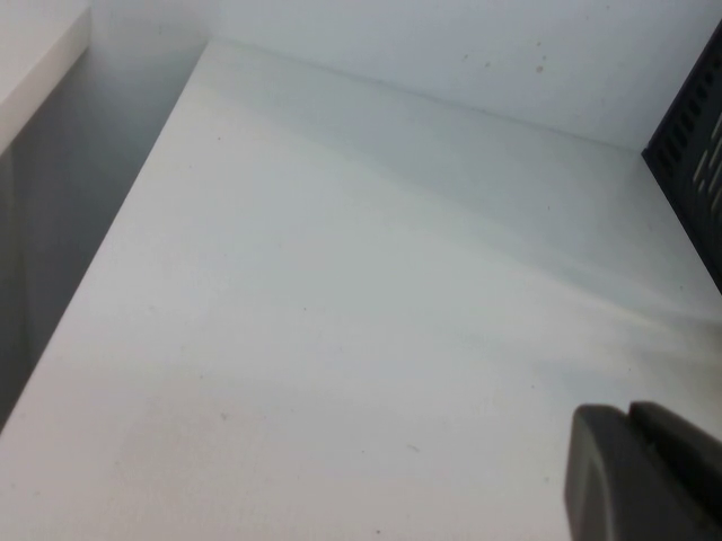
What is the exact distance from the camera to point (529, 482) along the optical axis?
302 mm

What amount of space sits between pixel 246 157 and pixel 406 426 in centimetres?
22.2

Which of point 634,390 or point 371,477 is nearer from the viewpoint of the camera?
point 371,477

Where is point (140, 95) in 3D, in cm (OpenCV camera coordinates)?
(-18.7, -16.0, 59.4)

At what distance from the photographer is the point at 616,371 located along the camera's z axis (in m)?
0.377

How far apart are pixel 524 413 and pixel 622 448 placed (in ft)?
0.816

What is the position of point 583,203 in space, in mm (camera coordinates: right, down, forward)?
(172, -58, 517)

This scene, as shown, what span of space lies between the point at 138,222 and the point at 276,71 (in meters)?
0.236

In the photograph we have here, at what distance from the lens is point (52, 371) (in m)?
0.282

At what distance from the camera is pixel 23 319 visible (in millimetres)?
744

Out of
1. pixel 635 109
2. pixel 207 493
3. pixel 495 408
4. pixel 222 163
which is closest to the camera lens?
pixel 207 493

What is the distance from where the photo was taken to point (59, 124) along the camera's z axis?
614 millimetres

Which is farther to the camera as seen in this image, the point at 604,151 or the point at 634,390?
the point at 604,151

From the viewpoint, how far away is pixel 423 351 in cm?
34.9

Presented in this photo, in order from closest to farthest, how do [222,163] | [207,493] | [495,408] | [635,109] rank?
1. [207,493]
2. [495,408]
3. [222,163]
4. [635,109]

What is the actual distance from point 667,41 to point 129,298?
1.531ft

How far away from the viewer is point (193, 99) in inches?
19.03

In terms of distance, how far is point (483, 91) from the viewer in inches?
22.90

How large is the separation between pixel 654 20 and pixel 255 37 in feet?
1.039

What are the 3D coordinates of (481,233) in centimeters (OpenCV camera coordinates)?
(8.2, -3.0, 44.9)

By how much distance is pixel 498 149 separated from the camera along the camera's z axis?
55.0cm

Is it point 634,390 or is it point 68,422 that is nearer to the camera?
point 68,422

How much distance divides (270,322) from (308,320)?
0.066ft
